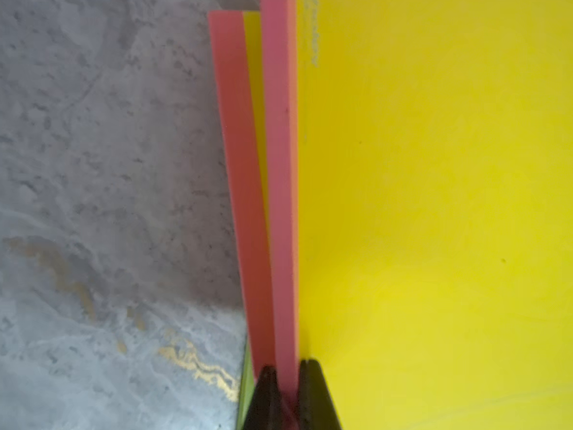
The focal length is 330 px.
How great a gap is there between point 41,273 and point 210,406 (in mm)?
67

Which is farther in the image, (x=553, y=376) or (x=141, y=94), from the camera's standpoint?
(x=553, y=376)

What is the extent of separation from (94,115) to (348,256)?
9.1 cm

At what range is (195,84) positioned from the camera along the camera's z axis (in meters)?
0.100

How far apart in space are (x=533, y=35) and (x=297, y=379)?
0.469ft

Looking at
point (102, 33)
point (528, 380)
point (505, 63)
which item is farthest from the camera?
point (528, 380)

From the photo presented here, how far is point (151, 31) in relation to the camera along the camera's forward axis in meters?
0.095

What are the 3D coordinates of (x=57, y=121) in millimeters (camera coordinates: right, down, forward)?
(-66, -26, 93)

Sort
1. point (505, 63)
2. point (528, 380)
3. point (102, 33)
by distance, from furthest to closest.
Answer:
point (528, 380)
point (505, 63)
point (102, 33)

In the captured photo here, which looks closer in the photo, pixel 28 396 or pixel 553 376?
pixel 28 396

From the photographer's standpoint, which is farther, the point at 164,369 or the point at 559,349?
the point at 559,349

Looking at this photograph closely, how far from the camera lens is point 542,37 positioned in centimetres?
12.2

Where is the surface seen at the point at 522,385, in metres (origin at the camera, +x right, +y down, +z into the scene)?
(0.101, 0.067, 0.143)

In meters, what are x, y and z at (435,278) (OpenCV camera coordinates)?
(0.055, 0.022, 0.123)

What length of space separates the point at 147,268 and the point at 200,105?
0.051 meters

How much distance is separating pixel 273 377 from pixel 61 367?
0.067 m

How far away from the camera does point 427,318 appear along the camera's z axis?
0.124m

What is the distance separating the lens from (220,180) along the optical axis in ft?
0.350

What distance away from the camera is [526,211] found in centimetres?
13.0

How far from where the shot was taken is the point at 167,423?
0.376 feet

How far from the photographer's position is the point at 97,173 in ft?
0.321

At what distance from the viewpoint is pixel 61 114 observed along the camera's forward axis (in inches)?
3.67

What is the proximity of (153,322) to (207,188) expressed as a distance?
44mm
